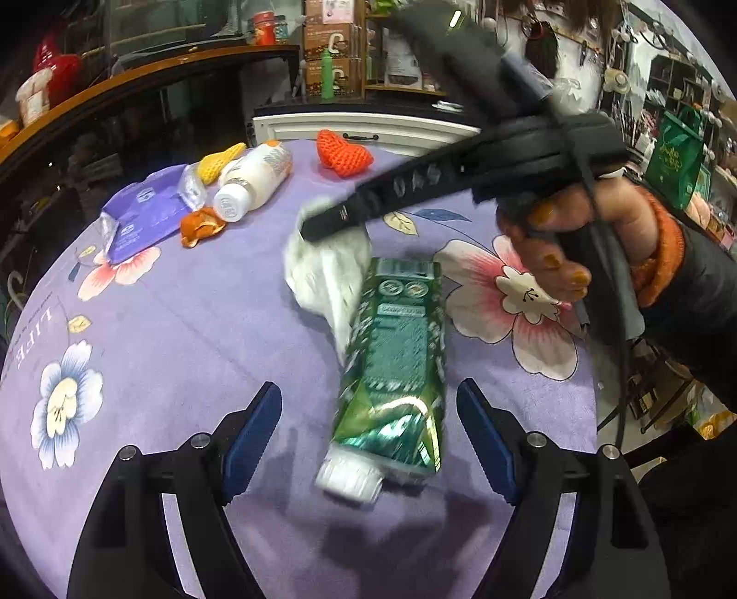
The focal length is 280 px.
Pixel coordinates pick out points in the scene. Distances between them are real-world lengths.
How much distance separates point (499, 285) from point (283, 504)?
0.219m

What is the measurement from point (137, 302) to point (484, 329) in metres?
0.298

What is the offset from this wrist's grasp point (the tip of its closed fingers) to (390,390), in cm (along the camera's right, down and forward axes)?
(0.8, -0.2, -2.2)

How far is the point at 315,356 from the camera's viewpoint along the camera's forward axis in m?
0.173

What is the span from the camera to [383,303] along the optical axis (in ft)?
0.448

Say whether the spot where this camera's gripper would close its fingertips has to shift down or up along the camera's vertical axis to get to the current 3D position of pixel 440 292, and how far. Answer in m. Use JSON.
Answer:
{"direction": "up", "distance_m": 0.043}

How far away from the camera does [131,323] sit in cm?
18.2

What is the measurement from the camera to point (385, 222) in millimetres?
270

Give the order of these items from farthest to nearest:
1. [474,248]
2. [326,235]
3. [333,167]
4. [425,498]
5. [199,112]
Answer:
1. [199,112]
2. [333,167]
3. [474,248]
4. [326,235]
5. [425,498]

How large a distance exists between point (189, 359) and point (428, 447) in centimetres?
16.4

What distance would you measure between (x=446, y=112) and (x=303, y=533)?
34.44 inches

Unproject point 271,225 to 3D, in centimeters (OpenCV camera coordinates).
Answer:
(-10.0, -8.4, 26.8)

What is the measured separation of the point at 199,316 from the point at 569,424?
275 millimetres

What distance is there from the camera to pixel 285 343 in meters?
0.178

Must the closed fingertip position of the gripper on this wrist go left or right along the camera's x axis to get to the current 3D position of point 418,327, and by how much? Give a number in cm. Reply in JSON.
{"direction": "right", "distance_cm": 2.2}

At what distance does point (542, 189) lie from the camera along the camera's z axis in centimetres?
8.7

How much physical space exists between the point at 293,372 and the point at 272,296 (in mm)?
69

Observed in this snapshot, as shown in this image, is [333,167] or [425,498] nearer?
[425,498]

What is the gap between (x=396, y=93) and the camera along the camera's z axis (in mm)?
765

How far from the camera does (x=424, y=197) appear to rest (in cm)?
9.9

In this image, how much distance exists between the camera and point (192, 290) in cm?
20.7

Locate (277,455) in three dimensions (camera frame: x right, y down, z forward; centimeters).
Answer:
(-4.9, 7.8, 13.0)

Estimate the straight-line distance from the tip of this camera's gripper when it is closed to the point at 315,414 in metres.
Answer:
0.042

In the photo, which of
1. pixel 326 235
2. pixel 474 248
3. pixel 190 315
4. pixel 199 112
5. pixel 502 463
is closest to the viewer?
pixel 502 463

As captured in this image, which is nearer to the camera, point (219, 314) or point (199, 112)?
point (219, 314)

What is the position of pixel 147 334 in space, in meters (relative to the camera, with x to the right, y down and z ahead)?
(-0.180, 0.021, 0.176)
